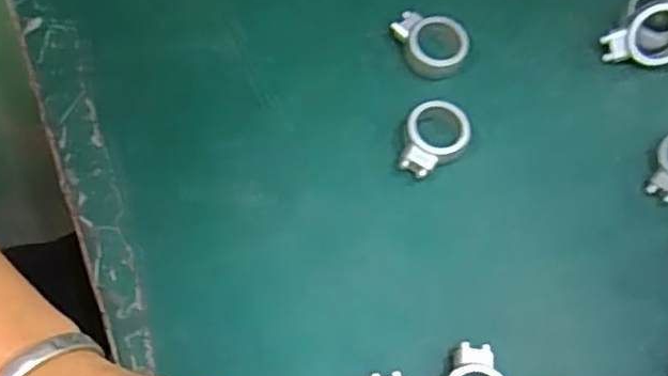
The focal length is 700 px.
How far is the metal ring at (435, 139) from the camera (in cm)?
29.2
